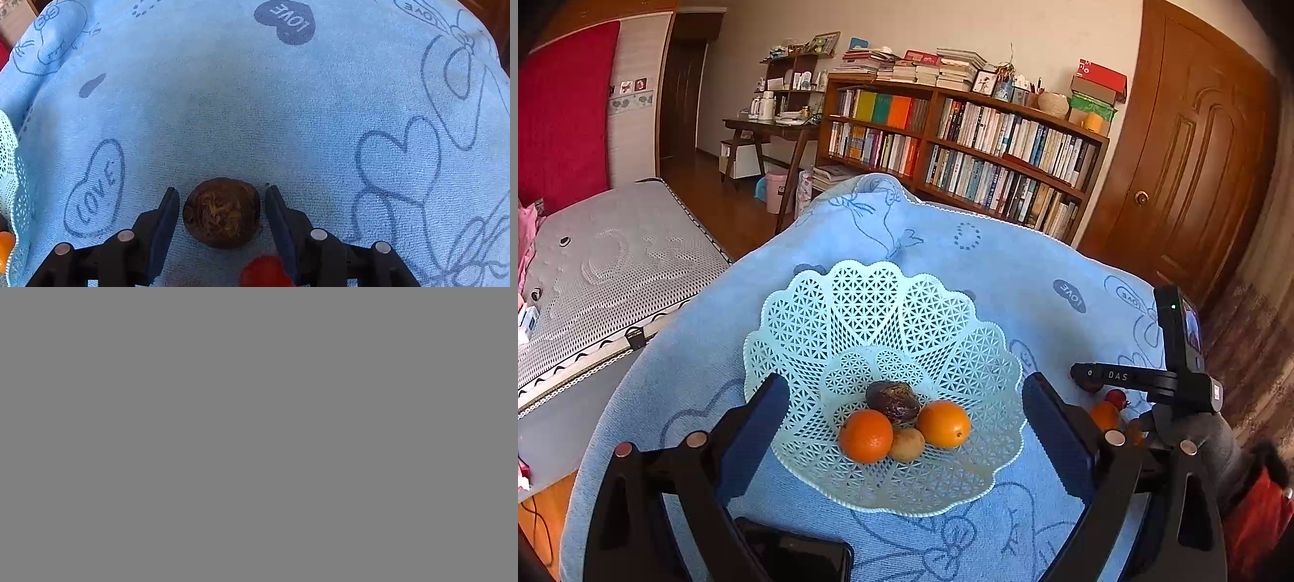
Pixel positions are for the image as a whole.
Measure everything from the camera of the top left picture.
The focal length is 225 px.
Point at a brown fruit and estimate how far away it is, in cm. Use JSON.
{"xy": [221, 212], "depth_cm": 10.5}
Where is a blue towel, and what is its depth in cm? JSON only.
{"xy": [260, 98], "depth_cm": 15.7}
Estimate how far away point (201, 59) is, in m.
0.190
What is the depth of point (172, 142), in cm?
15.4
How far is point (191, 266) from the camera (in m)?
0.112
